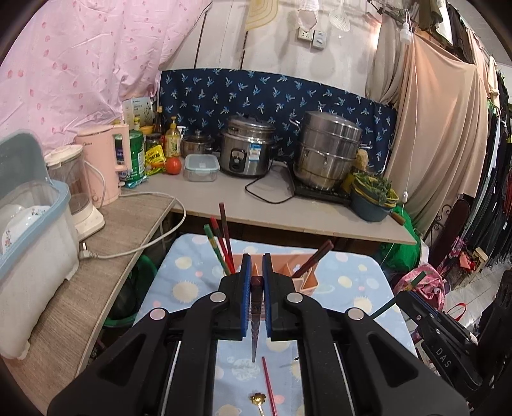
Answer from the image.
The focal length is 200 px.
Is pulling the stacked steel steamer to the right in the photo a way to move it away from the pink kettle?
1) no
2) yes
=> 2)
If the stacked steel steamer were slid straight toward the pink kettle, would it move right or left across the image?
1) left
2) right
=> 1)
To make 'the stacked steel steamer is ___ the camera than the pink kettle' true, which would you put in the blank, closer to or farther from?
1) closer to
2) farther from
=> 2)
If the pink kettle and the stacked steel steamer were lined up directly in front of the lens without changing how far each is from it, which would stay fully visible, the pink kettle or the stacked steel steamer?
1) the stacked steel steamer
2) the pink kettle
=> 2)
